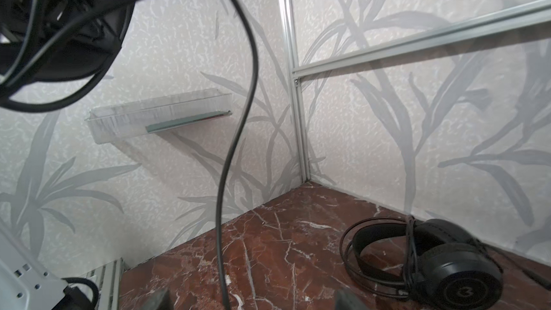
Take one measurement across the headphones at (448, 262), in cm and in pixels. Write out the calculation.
Real span ≈ 13.3 cm
Edge pixels: (436, 309), (458, 225)
Apparent span = √((458 - 436)² + (309 - 225)²) = 87 px
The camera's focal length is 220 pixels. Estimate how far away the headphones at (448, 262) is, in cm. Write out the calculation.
Depth = focal length · real span / apparent span = 220 · 13.3 / 87 = 33.6 cm
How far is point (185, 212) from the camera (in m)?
0.741
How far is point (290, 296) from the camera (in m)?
0.433
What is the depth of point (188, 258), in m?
0.599
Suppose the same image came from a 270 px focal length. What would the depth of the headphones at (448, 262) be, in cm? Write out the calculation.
Depth = focal length · real span / apparent span = 270 · 13.3 / 87 = 41.3 cm
